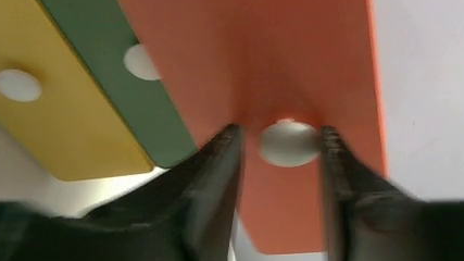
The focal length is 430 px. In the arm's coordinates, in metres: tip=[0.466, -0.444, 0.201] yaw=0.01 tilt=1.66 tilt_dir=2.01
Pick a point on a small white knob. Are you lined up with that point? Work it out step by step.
Small white knob: pixel (16, 84)
Going straight down, the gripper lands at: (279, 133)
Error right in the picture: about -0.014 m
Error up in the picture: about 0.072 m
Picture right, in the arm's axes = (cos(yaw), sin(yaw)) = (cos(0.01), sin(0.01)) = (1.000, 0.010)
Picture up, in the arm's axes = (-sin(yaw), cos(yaw)) = (-0.010, 1.000)
Move = error right * picture right + error up * picture up = -0.014 * (1.000, 0.010) + 0.072 * (-0.010, 1.000) = (-0.015, 0.072) m
New position = tip + move = (0.466, -0.444) + (-0.015, 0.072) = (0.451, -0.372) m
Length of the move = sqrt((-0.015)^2 + 0.072^2) = 0.074 m
Lined up (within 0.02 m)? 0.074 >= 0.02, so no
